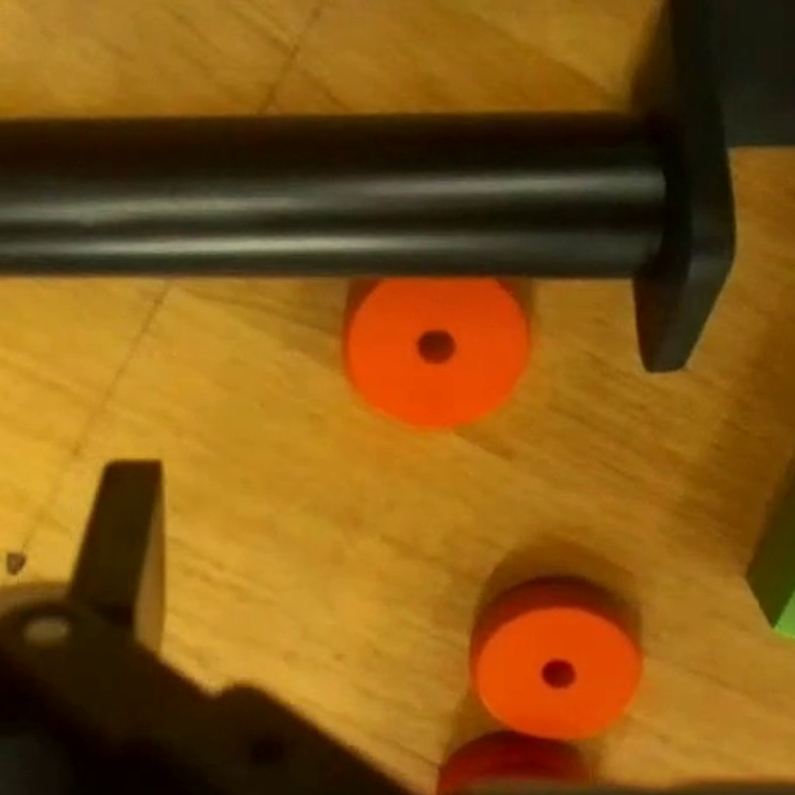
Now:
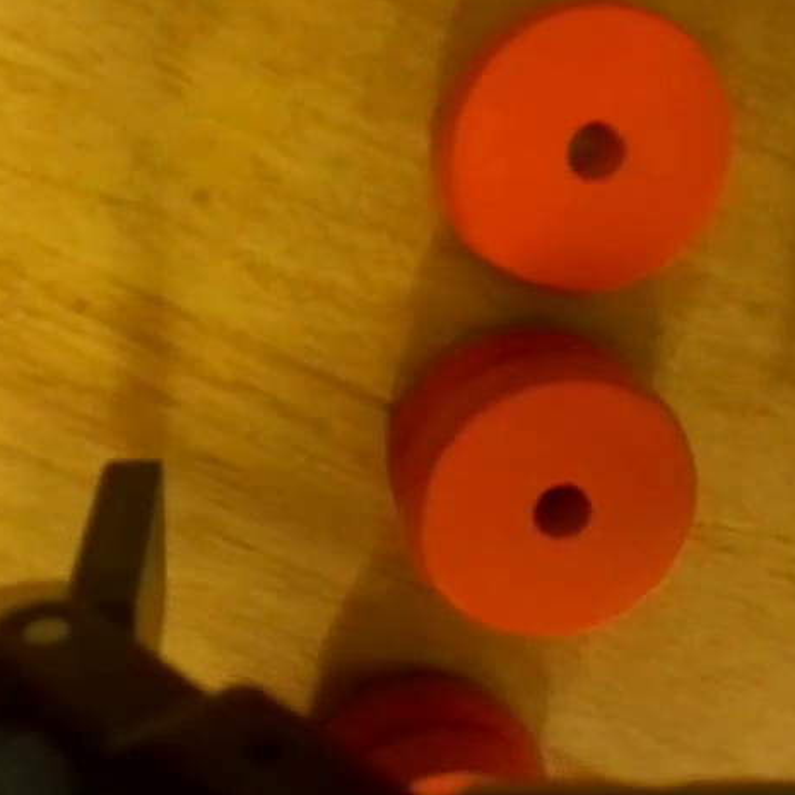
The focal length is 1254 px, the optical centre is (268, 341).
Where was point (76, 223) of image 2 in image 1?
[269, 662]
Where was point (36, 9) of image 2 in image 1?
[256, 564]
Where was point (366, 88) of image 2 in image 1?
[434, 612]
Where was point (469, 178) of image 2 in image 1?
[483, 680]
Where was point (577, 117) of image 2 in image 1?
[546, 656]
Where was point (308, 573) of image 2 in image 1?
out of view
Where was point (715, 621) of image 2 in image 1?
out of view
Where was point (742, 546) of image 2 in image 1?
out of view
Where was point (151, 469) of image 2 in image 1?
on the gripper
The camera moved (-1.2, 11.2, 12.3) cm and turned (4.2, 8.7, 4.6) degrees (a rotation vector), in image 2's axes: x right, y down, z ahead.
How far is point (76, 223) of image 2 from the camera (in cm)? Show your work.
Same point in image 1: (269, 662)
Lens distortion: small
With the camera's turn undone = (269, 662) rotated by (-4.2, -8.7, -4.6) degrees = (106, 772)
Disparity in y = 772 - 223 = 549 px
Pixels from centre = 772 - 341 = 431 px
Depth = (focal length * move down - pixels from centre * move ahead) / disparity = (1254 * 11.2 - 431 * 12.3) / 549 = (14044.8 - 5301.3) / 549 = 8743.5 / 549 = 15.9 cm
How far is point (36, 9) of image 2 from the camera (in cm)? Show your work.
Same point in image 1: (256, 564)
Lens distortion: small
With the camera's turn undone = (256, 564) rotated by (-4.2, -8.7, -4.6) degrees = (85, 672)
Disparity in y = 672 - 9 = 663 px
Pixels from centre = 672 - 341 = 331 px
Depth = (focal length * move down - pixels from centre * move ahead) / disparity = (1254 * 11.2 - 331 * 12.3) / 663 = (14044.8 - 4071.3) / 663 = 9973.5 / 663 = 15.0 cm
